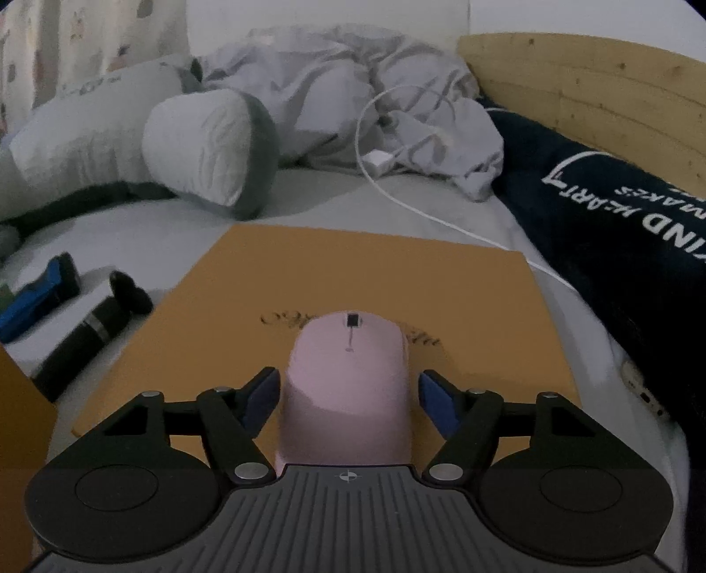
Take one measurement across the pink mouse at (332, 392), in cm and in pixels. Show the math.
Physical size ≈ 4.7 cm
Endpoints: (282, 393), (409, 391)
Size in pixels = √((409 − 282)² + (393 − 391)²) = 127 px
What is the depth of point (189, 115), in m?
0.379
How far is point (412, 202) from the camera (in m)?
0.489
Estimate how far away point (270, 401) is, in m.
0.110
